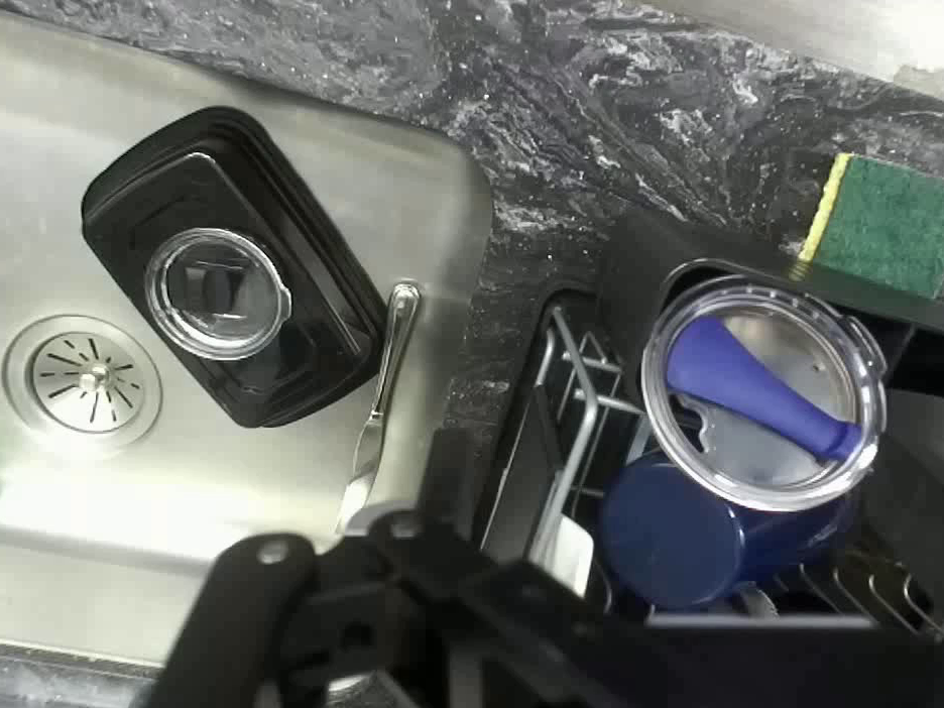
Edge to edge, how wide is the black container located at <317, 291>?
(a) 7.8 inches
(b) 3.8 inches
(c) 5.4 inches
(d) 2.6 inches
c
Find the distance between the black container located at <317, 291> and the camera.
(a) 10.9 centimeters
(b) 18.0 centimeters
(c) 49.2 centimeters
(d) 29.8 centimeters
c
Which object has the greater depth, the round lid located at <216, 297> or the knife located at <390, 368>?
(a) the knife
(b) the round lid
a
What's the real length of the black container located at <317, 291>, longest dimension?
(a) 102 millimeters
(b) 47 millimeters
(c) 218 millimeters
c
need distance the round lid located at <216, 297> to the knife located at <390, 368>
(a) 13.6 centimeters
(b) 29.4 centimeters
a
